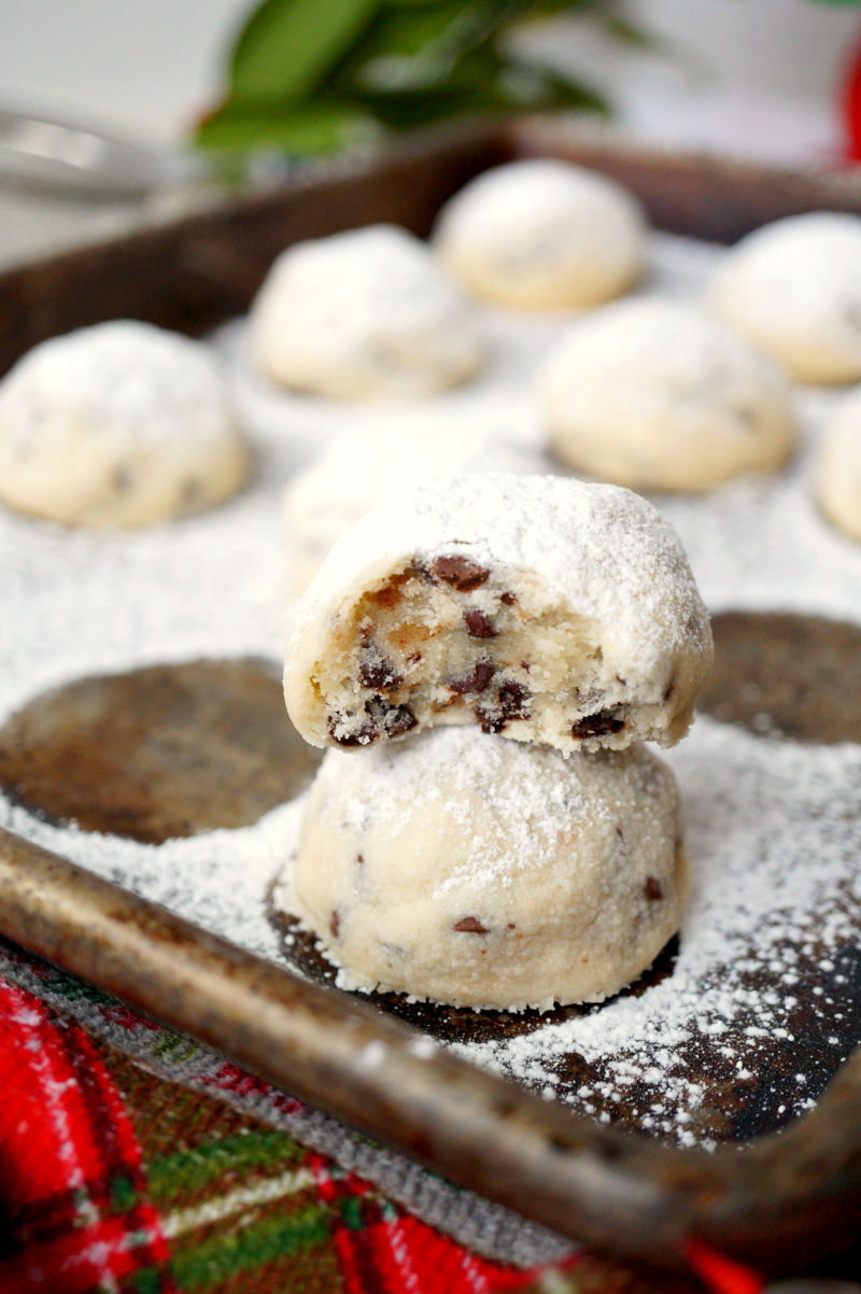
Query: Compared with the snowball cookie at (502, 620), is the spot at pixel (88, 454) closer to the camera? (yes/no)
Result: No.
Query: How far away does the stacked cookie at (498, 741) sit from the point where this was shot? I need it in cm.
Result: The camera is 18.7 centimetres from the stacked cookie at (498, 741).
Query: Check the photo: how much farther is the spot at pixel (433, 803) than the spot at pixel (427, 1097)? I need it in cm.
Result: About 3.7 centimetres.
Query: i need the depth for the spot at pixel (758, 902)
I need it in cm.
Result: That's 20.4 centimetres.
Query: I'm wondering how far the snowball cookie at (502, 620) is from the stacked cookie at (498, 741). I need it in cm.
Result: Roughly 1.6 centimetres.
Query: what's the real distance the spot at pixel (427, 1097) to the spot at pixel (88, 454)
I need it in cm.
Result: About 15.0 centimetres, straight-line.
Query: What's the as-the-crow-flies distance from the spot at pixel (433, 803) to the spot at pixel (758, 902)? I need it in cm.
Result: Straight line: 4.2 centimetres.
